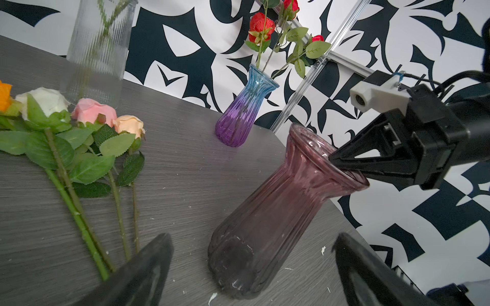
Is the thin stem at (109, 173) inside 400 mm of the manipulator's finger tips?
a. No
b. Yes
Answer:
b
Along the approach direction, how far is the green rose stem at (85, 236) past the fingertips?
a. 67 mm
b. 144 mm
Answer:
a
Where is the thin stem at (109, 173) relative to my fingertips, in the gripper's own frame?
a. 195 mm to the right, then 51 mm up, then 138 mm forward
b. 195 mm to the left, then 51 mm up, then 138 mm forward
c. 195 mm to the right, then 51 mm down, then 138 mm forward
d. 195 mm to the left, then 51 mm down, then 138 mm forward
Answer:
d
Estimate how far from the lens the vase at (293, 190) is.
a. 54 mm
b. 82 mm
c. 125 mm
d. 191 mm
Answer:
d
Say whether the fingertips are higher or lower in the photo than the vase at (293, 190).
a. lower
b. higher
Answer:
a
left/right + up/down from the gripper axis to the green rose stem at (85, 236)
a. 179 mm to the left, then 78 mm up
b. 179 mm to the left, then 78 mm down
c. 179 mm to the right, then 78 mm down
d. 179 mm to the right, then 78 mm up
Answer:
b
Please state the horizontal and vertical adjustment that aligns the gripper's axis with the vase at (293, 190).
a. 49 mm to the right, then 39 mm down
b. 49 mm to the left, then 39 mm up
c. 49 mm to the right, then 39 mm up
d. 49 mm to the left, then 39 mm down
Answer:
a
